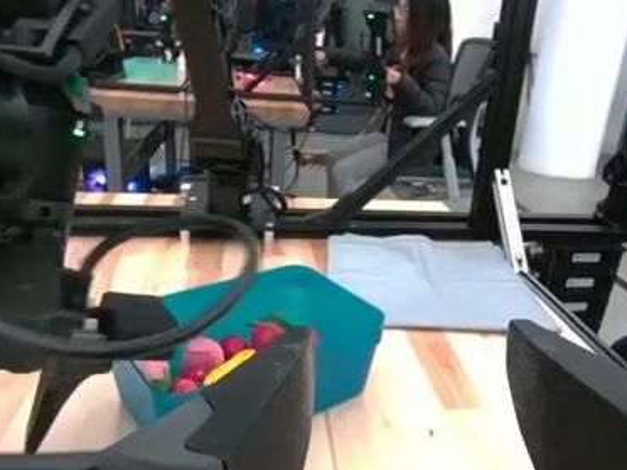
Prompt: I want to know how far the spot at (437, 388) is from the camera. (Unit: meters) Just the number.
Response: 0.448

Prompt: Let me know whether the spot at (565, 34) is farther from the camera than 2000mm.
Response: yes

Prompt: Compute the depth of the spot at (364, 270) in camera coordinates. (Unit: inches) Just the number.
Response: 25.9

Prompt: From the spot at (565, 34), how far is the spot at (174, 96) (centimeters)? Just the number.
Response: 305.2

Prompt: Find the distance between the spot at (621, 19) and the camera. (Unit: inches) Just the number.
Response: 144.6

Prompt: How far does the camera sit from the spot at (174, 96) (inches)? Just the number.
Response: 78.2

